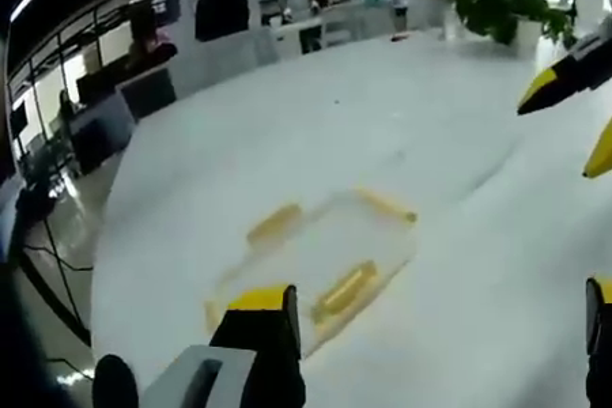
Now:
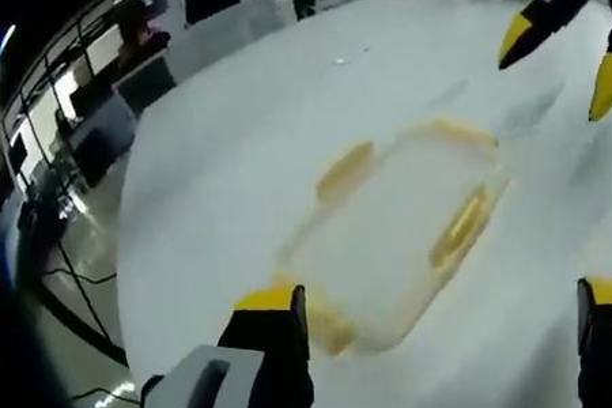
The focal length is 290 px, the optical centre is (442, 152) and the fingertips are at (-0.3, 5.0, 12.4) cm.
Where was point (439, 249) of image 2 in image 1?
[319, 310]
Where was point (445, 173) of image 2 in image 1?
[358, 240]
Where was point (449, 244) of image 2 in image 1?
[327, 308]
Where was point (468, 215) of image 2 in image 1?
[349, 287]
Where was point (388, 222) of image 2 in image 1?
[300, 276]
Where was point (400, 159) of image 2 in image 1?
[328, 220]
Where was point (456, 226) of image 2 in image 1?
[332, 296]
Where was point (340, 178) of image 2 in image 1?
[269, 232]
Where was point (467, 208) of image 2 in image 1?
[348, 281]
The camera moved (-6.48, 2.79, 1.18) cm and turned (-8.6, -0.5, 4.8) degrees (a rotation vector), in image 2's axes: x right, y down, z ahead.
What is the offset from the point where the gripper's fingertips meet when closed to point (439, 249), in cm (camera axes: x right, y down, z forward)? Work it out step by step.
In image 1: (319, 310)
Lens distortion: too large to triangulate
Depth ≈ 14.6 cm
Right of the camera ≈ -0.1 cm
Down from the camera ≈ 5.1 cm
From the fingertips = (right, down, depth) - fingertips = (-0.1, 5.1, 14.6) - (-0.3, 5.0, 12.4) = (0.2, 0.1, 2.2) cm
Between the fingers? no
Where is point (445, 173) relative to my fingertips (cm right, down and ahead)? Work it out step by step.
In image 1: (358, 240)
Lens distortion: small
Corrected for the turn = (358, 240) rotated by (8.6, 0.5, -4.8) degrees = (369, 200)
Disparity in x = 369 - 445 = -76 px
Pixels from centre = 369 - 442 = -73 px
Depth = (focal length · move right - pixels from centre · move ahead) / disparity = (290 · (-6.48) - (-73) · 1.18) / (-76) = (-1879.2 - (-86.14)) / (-76) = -1793.06 / (-76) = 23.6 cm
Right of the camera = (x - centre x) · depth / focal length = (445 - 442) · 23.6 / 290 = 0.2 cm
Down from the camera = (y - centre y) · depth / focal length = (173 - 152) · 23.6 / 290 = 1.7 cm
From the fingertips = (right, down, depth) - fingertips = (0.2, 1.7, 23.6) - (-0.3, 5.0, 12.4) = (0.5, -3.3, 11.2) cm
Between the fingers? no
